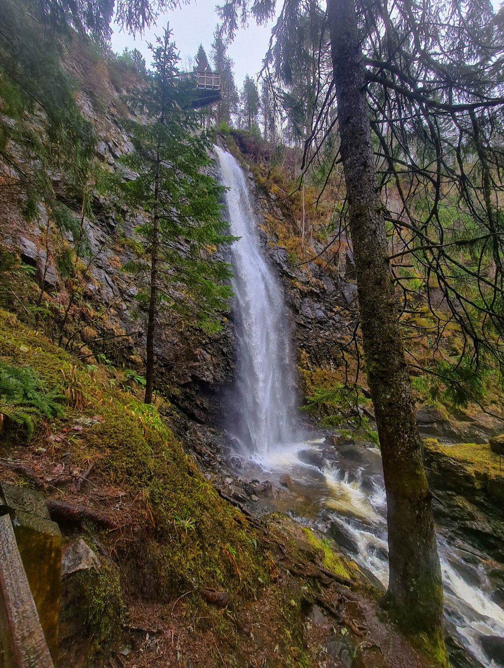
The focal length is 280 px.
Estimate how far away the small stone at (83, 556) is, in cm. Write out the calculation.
Edge pixels: (61, 564), (100, 564)
True size ≈ 22.8 cm
Apparent size = 100 − 61 = 39 px
Distance = focal length × true size / apparent size = 280 × 22.8 / 39 = 163.7 cm
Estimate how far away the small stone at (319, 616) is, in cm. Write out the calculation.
Edge pixels: (313, 606), (327, 623)
True size ≈ 23.3 cm
Apparent size = √((327 − 313)² + (623 − 606)²) = 22 px
Distance = focal length × true size / apparent size = 280 × 23.3 / 22 = 296.5 cm
